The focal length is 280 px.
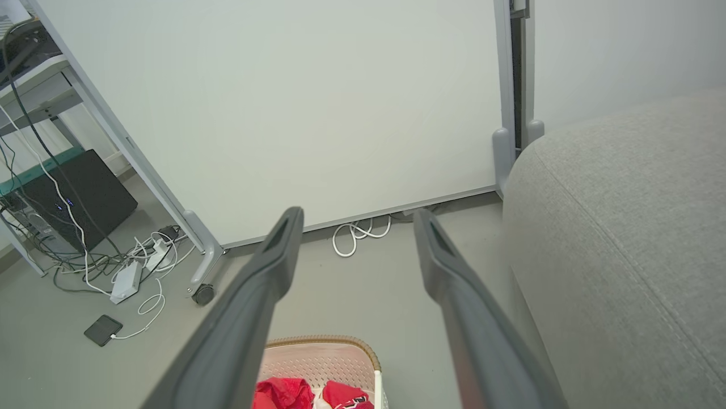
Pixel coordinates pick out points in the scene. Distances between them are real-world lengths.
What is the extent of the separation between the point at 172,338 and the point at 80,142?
221.4 centimetres

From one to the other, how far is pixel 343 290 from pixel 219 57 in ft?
2.102

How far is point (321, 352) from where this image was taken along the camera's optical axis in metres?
0.476

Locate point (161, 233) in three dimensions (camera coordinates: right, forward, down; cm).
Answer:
(-91.0, 124.9, 14.0)

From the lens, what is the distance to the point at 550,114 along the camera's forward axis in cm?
64.8

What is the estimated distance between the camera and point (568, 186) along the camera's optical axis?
31.3 cm

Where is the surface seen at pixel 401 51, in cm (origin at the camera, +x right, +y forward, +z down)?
(9.0, 59.2, -32.8)

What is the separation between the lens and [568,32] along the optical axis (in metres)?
0.546

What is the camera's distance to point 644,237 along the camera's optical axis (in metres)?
0.221

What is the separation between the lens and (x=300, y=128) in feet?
2.316

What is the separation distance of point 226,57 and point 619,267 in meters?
0.763

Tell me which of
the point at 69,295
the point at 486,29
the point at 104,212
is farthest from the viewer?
the point at 104,212

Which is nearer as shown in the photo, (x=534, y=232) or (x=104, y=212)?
(x=534, y=232)

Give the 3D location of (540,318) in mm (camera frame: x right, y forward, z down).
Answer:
(244, 363, 156)

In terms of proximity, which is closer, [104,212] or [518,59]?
[518,59]

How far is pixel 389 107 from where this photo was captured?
2.173 feet

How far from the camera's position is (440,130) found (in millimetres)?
687

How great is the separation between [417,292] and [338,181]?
14.35 inches

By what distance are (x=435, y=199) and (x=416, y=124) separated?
23.8 cm

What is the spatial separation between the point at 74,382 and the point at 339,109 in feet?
3.670

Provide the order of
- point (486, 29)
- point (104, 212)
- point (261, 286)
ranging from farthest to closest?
1. point (104, 212)
2. point (486, 29)
3. point (261, 286)

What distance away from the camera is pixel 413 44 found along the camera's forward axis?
583 millimetres
